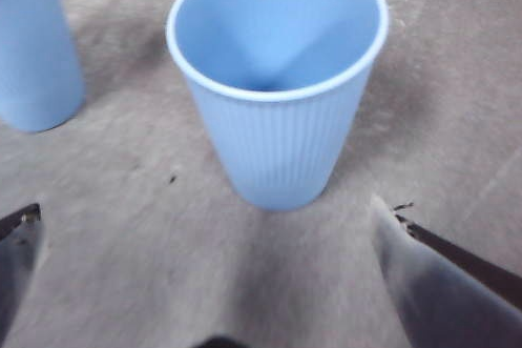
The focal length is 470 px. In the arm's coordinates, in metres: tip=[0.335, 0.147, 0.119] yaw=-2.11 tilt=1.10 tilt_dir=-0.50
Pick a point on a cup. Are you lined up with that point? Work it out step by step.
Cup: pixel (278, 70)
Going straight down, the gripper lands at: (230, 337)
Offset right in the picture ≈ 0.032 m
Offset up in the picture ≈ 0.117 m
Picture right, in the arm's axes = (cos(yaw), sin(yaw)) = (cos(-2.11), sin(-2.11)) = (-0.513, -0.858)
Picture up, in the arm's axes = (-sin(yaw), cos(yaw)) = (0.858, -0.513)
Move = offset right · picture right + offset up · picture up = 0.032 · (-0.513, -0.858) + 0.117 · (0.858, -0.513) = (0.084, -0.087) m
Goal = tip + move = (0.335, 0.147) + (0.084, -0.087) = (0.419, 0.060) m
Distance to move = √(0.084² + (-0.087)²) = 0.121 m
Lined up (within 0.02 m)? 0.121 ≥ 0.02, so no
